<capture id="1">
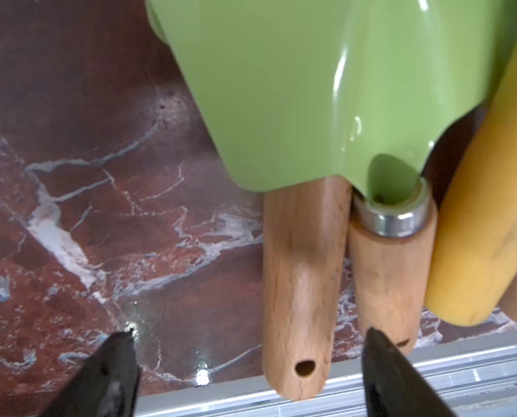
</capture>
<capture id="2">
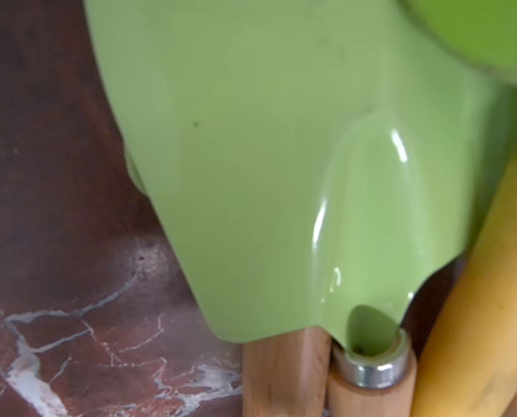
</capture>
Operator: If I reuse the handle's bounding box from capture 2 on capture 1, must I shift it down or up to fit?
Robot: up
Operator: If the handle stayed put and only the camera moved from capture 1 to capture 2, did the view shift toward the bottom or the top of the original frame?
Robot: the top
